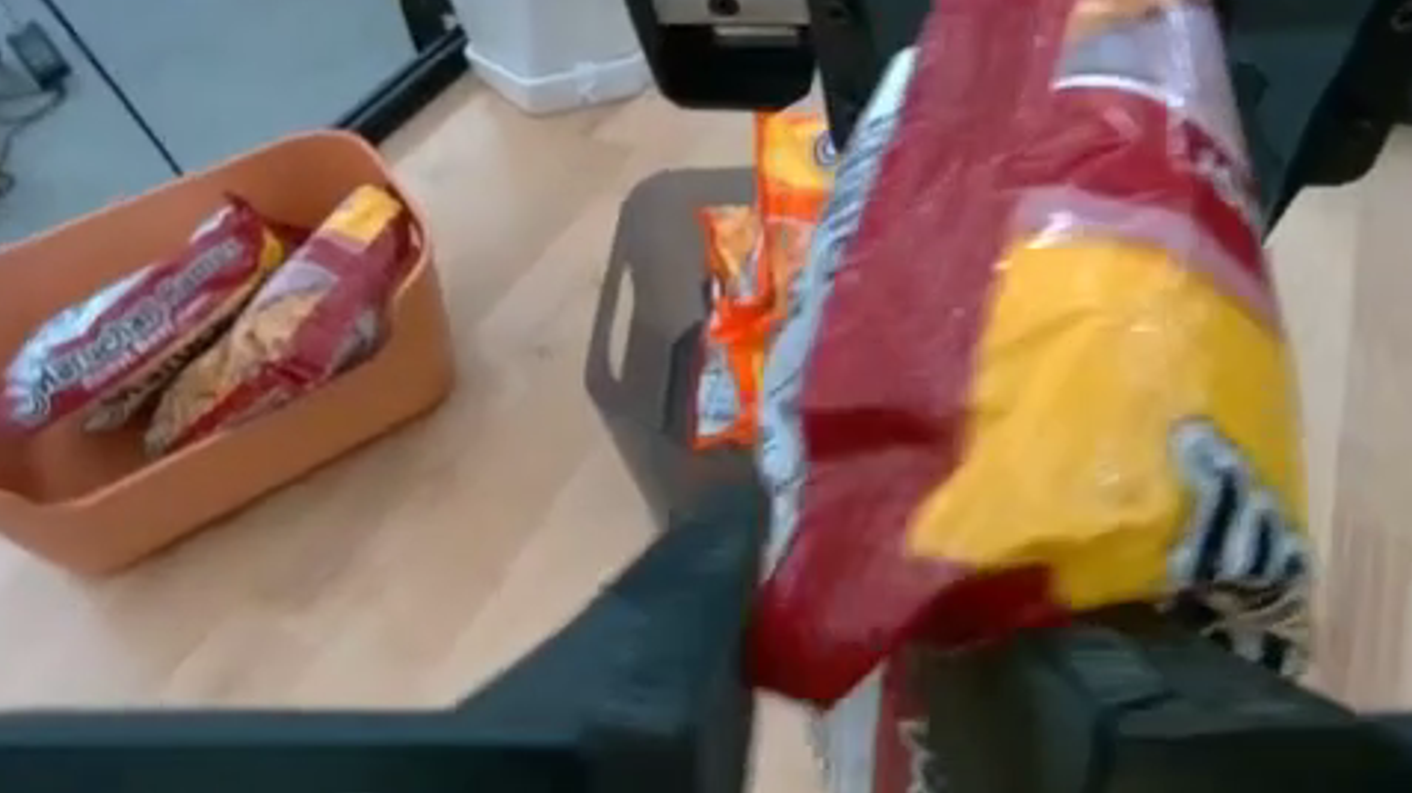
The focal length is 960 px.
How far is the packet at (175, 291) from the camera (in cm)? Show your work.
Real size ~ 11.8 cm
Edge pixels: (21, 430), (260, 217)
Size in pixels = sqrt((260 - 21)**2 + (430 - 217)**2) = 320 px
Depth = focal length * real size / size in pixels = 960 * 11.8 / 320 = 35.4 cm
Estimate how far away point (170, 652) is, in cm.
35.9
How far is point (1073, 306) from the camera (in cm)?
8.1
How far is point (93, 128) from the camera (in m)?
2.24
